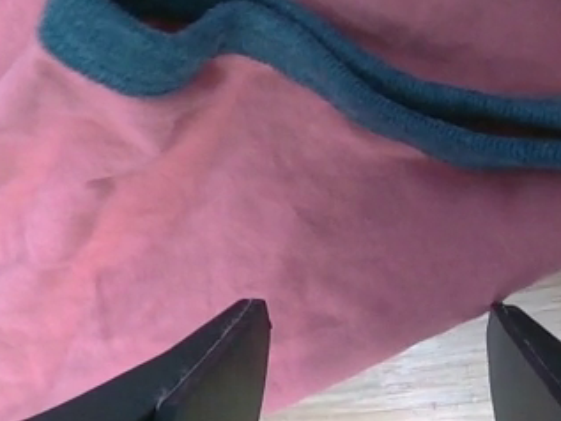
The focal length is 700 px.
Depth of point (107, 388) from the viewer?
9.8 cm.
Depth of point (66, 372) from the viewer?
23.7 cm.
Depth of point (197, 87) from the viewer?
17.0 cm.
Depth of point (321, 273) from the viewer?
17.5 cm.
Depth of point (151, 225) from the viewer?
20.1 cm.
Depth of point (384, 227) from the viewer?
16.4 cm.
